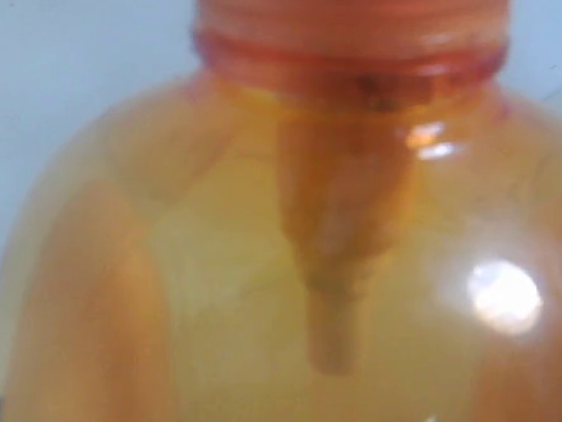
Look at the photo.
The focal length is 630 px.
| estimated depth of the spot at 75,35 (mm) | 361 |
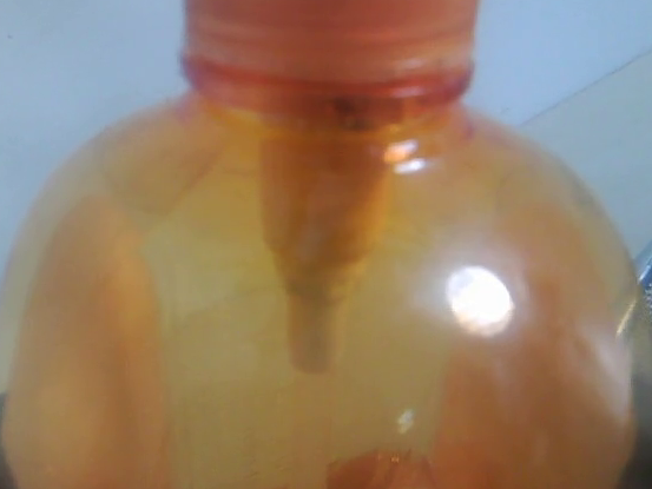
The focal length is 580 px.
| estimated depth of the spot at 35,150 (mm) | 369 |
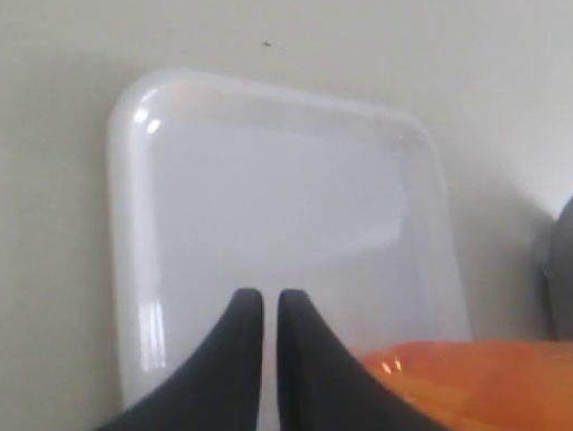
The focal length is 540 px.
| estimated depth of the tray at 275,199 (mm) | 231 |
